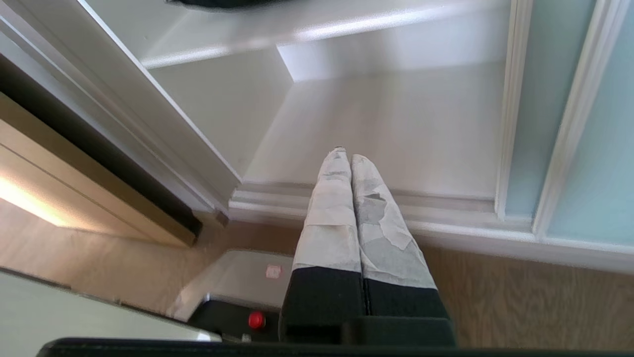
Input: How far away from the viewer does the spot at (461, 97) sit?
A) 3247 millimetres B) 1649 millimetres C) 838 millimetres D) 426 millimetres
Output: C
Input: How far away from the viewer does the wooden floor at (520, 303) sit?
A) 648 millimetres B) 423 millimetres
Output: A
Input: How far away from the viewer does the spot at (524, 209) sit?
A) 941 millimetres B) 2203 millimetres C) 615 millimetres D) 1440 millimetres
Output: C
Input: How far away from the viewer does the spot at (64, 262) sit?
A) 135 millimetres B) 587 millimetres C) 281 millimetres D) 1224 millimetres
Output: D
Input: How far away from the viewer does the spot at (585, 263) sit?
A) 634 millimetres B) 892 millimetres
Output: A
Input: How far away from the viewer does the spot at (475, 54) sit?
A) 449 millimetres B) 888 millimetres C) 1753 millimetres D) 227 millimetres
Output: B
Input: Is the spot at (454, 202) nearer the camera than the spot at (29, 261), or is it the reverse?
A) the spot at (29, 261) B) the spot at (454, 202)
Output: B
